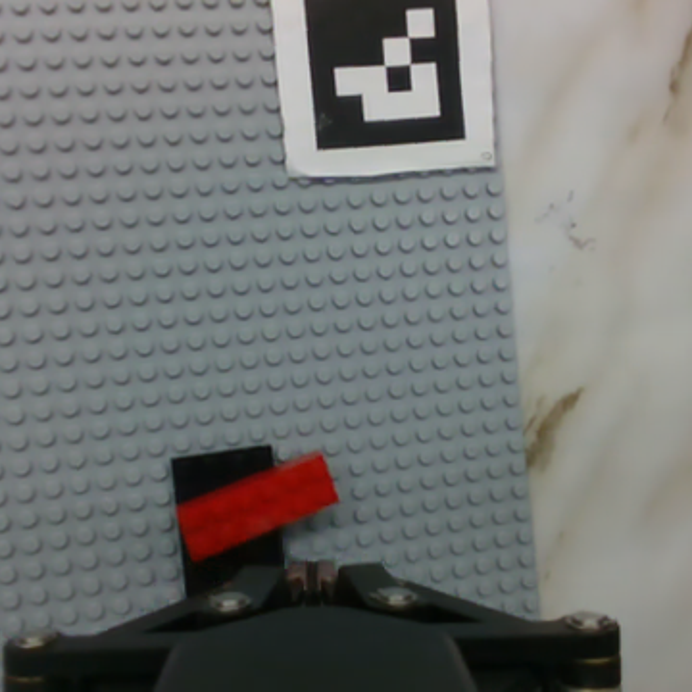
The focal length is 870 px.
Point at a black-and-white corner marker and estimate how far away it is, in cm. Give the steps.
Location: (385, 77)
Edge pixels: (279, 88), (491, 88)
Size in pixels = 491 − 279 = 212 px
True size ≈ 7.1 cm
Depth = focal length × true size / size in pixels = 870 × 7.1 / 212 = 29.1 cm
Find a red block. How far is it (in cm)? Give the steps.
Location: (277, 496)
Edge pixels: (183, 535), (329, 476)
Size in pixels = √((329 − 183)² + (535 − 476)²) = 157 px
True size ≈ 4.8 cm
Depth = focal length × true size / size in pixels = 870 × 4.8 / 157 = 26.6 cm
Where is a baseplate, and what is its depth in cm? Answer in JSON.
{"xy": [43, 298], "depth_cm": 26.4}
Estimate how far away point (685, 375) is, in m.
0.314
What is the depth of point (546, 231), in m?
0.299
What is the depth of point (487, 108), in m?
0.289
